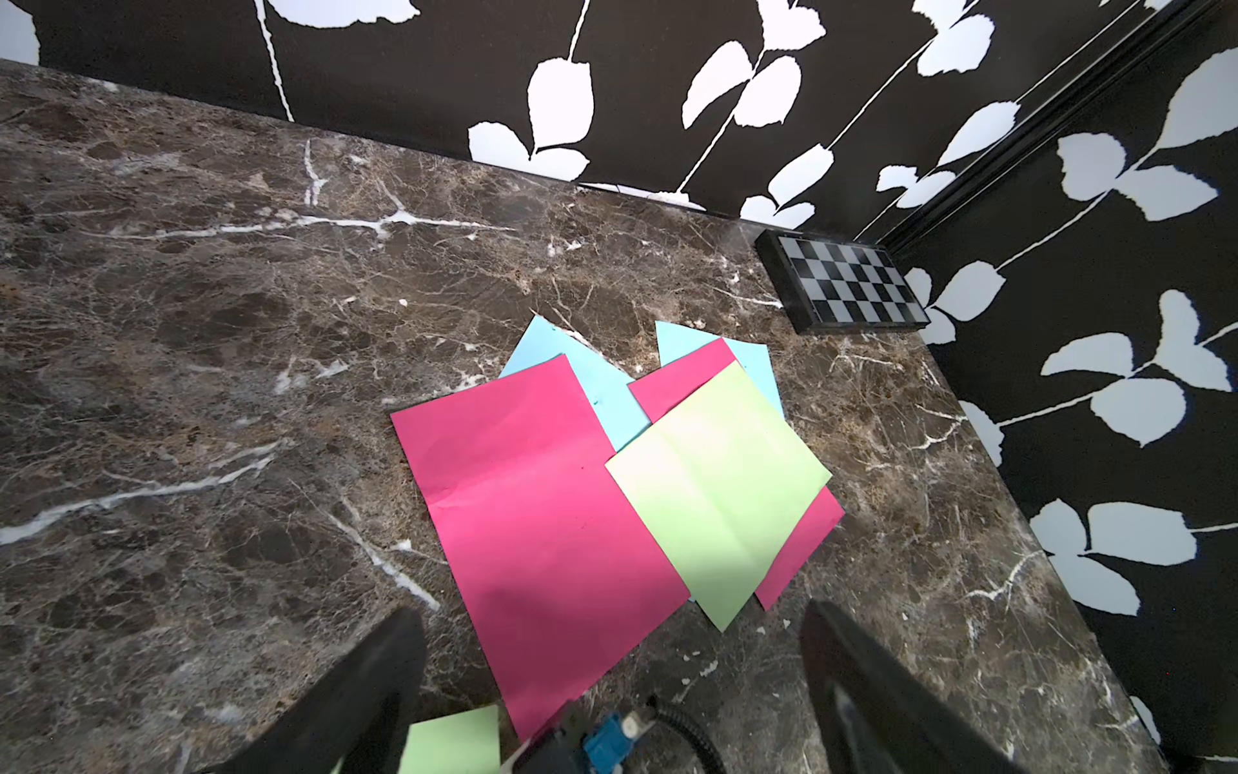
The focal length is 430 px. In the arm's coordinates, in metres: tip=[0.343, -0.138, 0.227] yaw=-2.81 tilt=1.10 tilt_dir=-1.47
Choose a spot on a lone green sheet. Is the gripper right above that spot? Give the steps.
Lone green sheet: pixel (455, 740)
Spot straight below the gripper: (462, 658)
Gap right in the picture ≈ -0.011 m
Gap up in the picture ≈ -0.029 m
Picture right, in the arm's axes = (cos(yaw), sin(yaw)) = (cos(-2.81), sin(-2.81)) = (-0.946, -0.326)
Picture up, in the arm's axes = (-sin(yaw), cos(yaw)) = (0.326, -0.946)
Move = gap right × picture right + gap up × picture up = -0.011 × (-0.946, -0.326) + (-0.029) × (0.326, -0.946) = (0.001, 0.031) m
Target = tip + move = (0.343, -0.138) + (0.001, 0.031) = (0.344, -0.107) m
Distance to move = √(0.001² + 0.031²) = 0.031 m
Lined up (within 0.02 m)? 0.031 ≥ 0.02, so no
